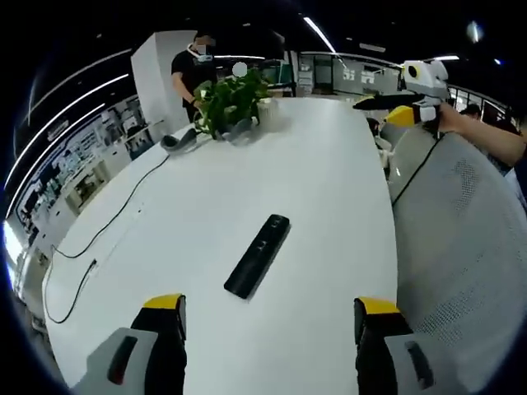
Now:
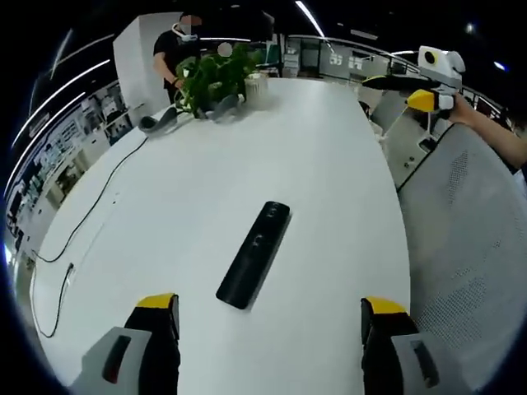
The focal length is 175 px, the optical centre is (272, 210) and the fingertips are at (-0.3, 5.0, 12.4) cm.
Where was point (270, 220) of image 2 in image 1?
[273, 230]
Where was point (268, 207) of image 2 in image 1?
[271, 219]
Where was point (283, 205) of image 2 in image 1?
[284, 217]
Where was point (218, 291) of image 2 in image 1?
[226, 282]
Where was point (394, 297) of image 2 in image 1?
[389, 298]
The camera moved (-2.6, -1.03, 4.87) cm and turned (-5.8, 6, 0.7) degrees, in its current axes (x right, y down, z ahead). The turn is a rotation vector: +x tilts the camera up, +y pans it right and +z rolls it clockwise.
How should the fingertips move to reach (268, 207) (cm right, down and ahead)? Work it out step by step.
Match in image 1: (271, 219)
Lens distortion: small
Corrected for the turn = (271, 219) rotated by (5.8, -6, -0.7) degrees = (253, 201)
Shift in x = 253 - 268 = -15 px
Pixels from centre = 253 - 272 = -19 px
Depth = (focal length × move right - pixels from centre × move ahead) / shift = (175 × (-2.6) - (-19) × 4.87) / (-15) = (-455 - (-92.53)) / (-15) = -362.47 / (-15) = 24.2 cm
Right of the camera = (x - centre x) × depth / focal length = (268 - 272) × 24.2 / 175 = -0.6 cm
Down from the camera = (y - centre y) × depth / focal length = (207 - 210) × 24.2 / 175 = -0.4 cm
Offset = (right, down, depth) - fingertips = (-0.6, -0.4, 24.2) - (-0.3, 5.0, 12.4) = (-0.3, -5.4, 11.8) cm
Is that point where the fingertips would close? no
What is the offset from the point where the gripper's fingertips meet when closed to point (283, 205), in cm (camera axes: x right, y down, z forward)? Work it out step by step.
Match in image 1: (284, 217)
Lens distortion: small
Corrected for the turn = (284, 217) rotated by (5.8, -6, -0.7) degrees = (266, 199)
Shift in x = 266 - 283 = -17 px
Pixels from centre = 266 - 272 = -6 px
Depth = (focal length × move right - pixels from centre × move ahead) / shift = (175 × (-2.6) - (-6) × 4.87) / (-17) = (-455 - (-29.22)) / (-17) = -425.78 / (-17) = 25.0 cm
Right of the camera = (x - centre x) × depth / focal length = (283 - 272) × 25.0 / 175 = 1.6 cm
Down from the camera = (y - centre y) × depth / focal length = (205 - 210) × 25.0 / 175 = -0.7 cm
Offset = (right, down, depth) - fingertips = (1.6, -0.7, 25.0) - (-0.3, 5.0, 12.4) = (1.9, -5.7, 12.6) cm
Is that point where the fingertips would close? no
